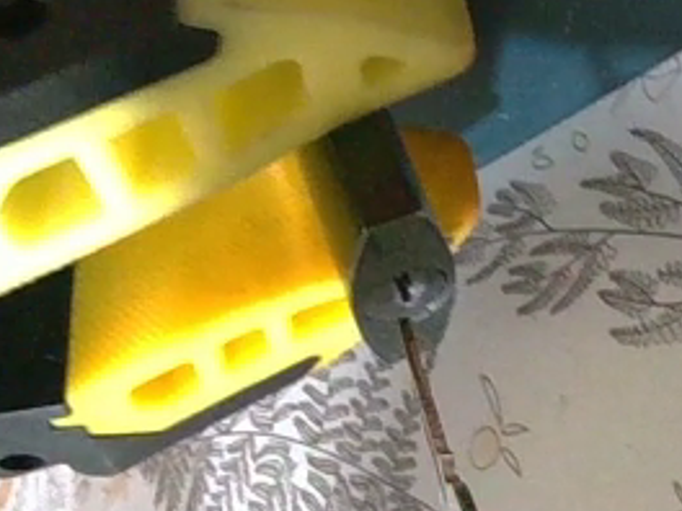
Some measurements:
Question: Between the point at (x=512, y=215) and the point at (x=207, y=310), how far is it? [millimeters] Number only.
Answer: 81

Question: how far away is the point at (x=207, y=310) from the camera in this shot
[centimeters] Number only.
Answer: 13.1

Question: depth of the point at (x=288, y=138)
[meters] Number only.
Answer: 0.112

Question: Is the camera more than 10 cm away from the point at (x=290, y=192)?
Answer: Yes

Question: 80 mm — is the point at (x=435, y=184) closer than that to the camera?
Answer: No

